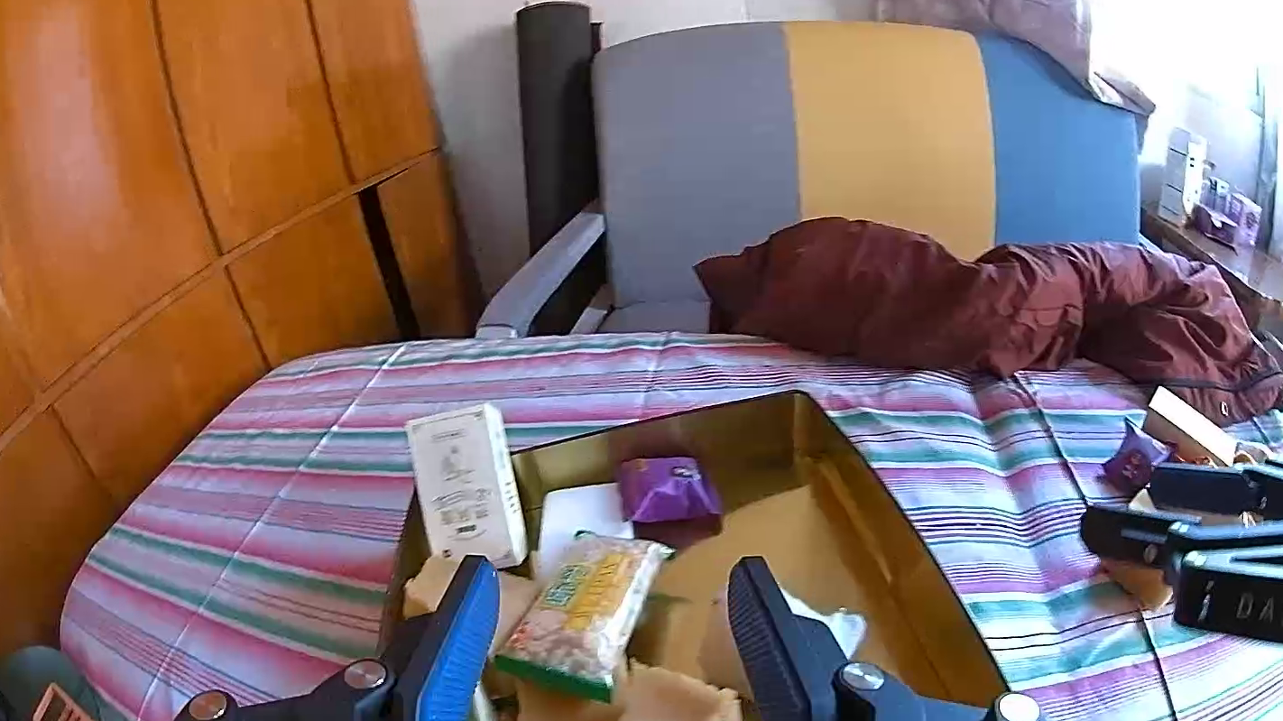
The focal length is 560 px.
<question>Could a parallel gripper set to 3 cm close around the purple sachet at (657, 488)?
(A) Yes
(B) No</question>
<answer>(B) No</answer>
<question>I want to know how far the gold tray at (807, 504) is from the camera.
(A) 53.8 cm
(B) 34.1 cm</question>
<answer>(B) 34.1 cm</answer>
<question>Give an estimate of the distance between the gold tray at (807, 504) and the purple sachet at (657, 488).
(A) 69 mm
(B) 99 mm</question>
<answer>(B) 99 mm</answer>
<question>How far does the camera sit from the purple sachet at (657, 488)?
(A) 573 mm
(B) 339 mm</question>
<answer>(B) 339 mm</answer>
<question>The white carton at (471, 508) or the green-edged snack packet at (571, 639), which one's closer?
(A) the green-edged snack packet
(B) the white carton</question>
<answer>(A) the green-edged snack packet</answer>
